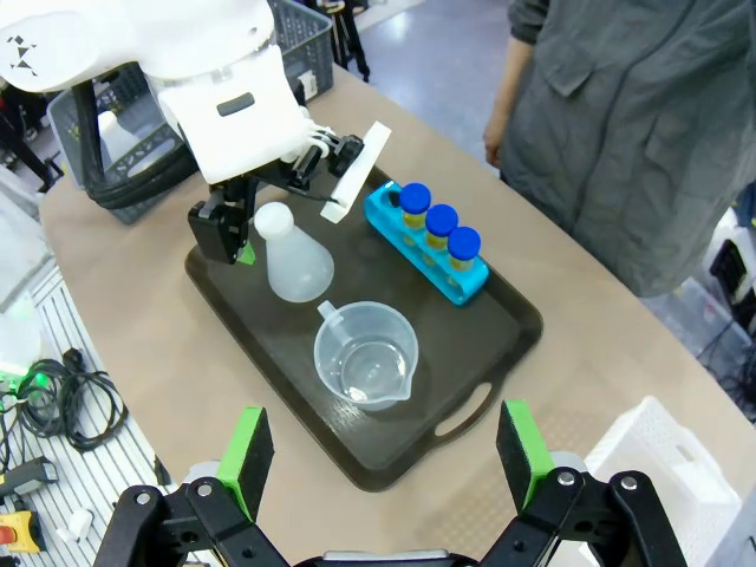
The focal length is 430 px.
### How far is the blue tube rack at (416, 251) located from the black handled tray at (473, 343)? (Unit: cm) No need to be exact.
13

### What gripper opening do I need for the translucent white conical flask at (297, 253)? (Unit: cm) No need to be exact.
6

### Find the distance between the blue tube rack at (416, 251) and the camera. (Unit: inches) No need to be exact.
20

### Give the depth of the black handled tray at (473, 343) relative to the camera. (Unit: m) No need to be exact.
0.50

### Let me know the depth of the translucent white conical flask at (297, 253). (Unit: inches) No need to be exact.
18

